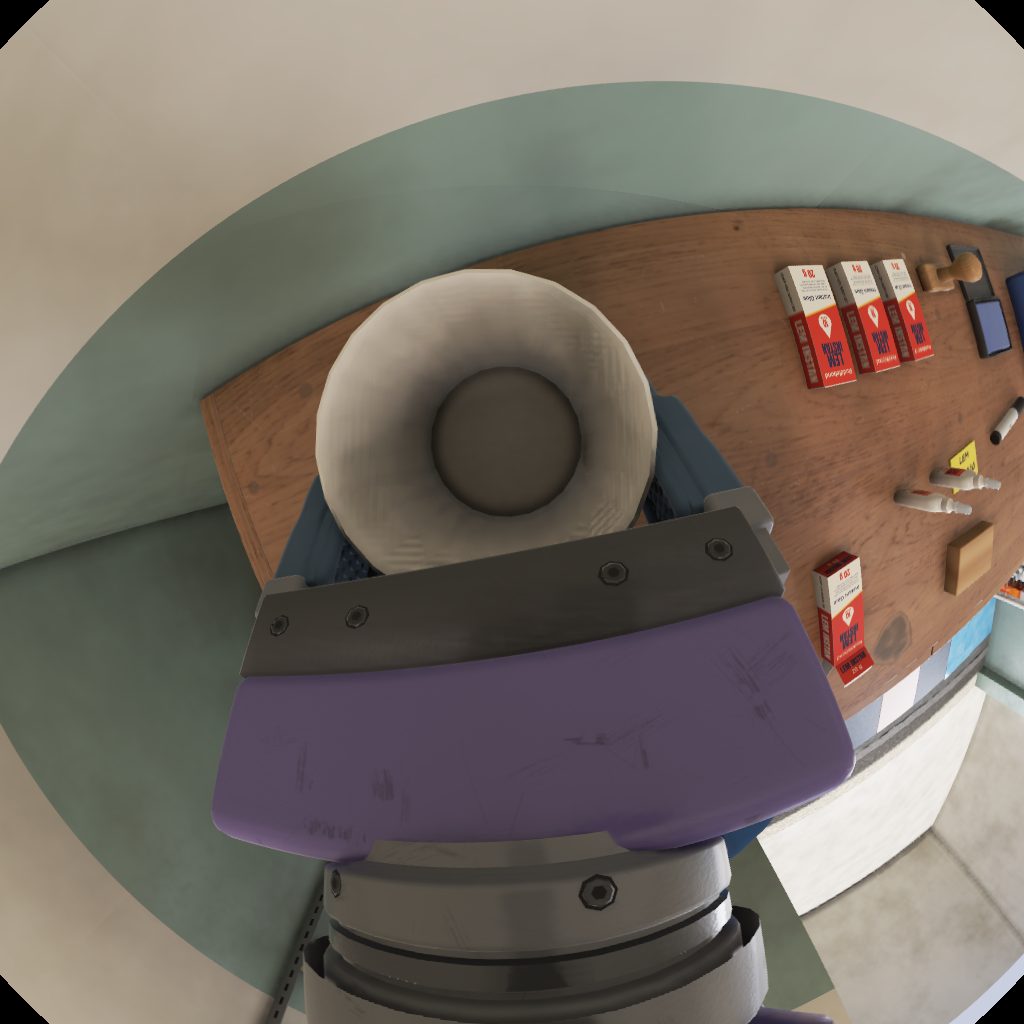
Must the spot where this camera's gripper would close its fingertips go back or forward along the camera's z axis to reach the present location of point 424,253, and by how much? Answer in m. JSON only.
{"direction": "forward", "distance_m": 0.068}

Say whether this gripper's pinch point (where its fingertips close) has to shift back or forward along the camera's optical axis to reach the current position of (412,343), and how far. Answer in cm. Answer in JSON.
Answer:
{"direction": "back", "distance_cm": 3.4}

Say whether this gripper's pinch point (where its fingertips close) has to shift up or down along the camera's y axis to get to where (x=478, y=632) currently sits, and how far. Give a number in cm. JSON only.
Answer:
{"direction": "down", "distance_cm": 5.1}

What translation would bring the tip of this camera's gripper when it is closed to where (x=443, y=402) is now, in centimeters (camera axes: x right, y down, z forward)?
(-2.3, -1.5, 2.6)

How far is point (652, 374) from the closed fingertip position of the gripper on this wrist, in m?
0.165

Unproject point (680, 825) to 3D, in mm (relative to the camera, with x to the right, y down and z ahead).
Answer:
(19, 35, 34)

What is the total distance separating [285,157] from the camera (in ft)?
0.314

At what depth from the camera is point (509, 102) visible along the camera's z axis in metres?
0.106

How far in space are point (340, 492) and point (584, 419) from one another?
99mm

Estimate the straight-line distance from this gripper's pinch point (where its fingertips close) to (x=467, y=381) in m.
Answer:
0.036

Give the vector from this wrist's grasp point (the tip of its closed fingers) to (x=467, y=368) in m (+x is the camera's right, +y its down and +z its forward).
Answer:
(-0.012, -0.025, 0.013)

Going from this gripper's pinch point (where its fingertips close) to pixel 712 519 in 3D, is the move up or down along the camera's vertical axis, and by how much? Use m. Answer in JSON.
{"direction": "down", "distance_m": 0.035}

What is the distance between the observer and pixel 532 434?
176mm

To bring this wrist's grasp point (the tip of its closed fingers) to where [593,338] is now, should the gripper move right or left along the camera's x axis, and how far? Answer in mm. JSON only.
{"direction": "right", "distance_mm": 27}

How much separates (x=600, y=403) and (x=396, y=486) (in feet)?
0.240

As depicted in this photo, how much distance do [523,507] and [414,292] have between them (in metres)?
0.108

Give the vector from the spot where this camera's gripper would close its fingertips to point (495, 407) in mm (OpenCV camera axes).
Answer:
(-1, -12, 25)

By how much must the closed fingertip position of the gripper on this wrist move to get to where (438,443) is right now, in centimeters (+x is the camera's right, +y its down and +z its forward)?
(-2.6, 0.3, 2.9)

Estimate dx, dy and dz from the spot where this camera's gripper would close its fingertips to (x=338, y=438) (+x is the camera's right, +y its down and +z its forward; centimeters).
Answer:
(-4.0, 1.3, -4.5)

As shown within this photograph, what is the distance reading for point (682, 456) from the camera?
9.2cm
